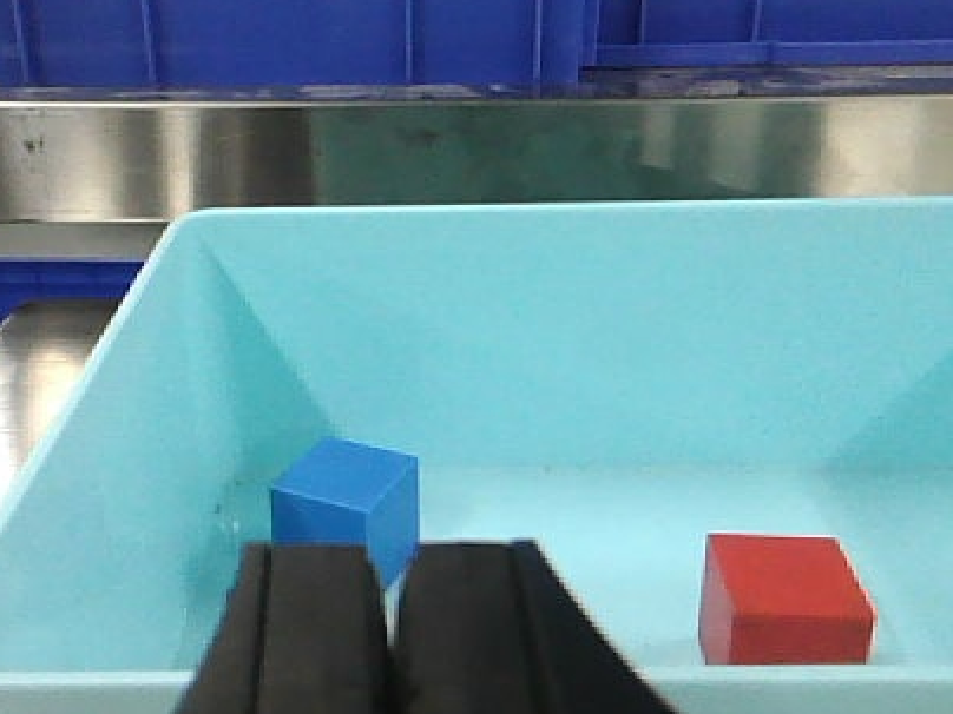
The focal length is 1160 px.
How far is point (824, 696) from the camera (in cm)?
18.5
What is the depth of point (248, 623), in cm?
9.8
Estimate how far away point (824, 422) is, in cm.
41.4
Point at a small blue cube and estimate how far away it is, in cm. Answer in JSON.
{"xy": [345, 512], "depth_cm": 34.0}
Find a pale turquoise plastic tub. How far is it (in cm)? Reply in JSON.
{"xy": [623, 333], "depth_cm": 40.6}
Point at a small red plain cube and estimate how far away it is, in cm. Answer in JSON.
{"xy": [786, 595], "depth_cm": 29.6}
